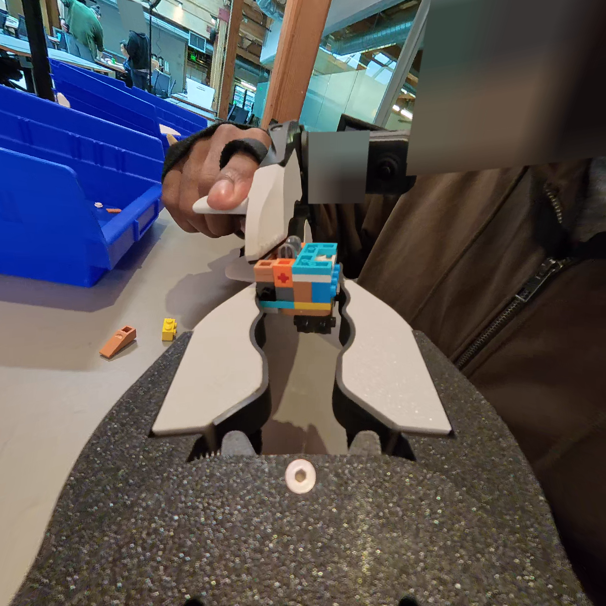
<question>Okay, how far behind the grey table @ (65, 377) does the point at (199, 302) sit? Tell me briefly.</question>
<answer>99 millimeters, approximately.</answer>
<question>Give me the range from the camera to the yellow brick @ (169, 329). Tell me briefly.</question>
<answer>The depth is 203 millimeters.</answer>
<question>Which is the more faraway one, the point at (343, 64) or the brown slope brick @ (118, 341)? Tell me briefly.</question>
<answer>The point at (343, 64) is further.</answer>
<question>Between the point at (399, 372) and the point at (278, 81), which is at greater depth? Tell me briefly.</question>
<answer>The point at (278, 81), it's more distant.</answer>
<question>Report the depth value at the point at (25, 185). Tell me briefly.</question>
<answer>Approximately 163 millimeters.</answer>
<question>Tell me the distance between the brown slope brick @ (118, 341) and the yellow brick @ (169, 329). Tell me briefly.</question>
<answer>34 millimeters or so.</answer>
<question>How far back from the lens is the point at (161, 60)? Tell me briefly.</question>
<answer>4823 millimeters.</answer>
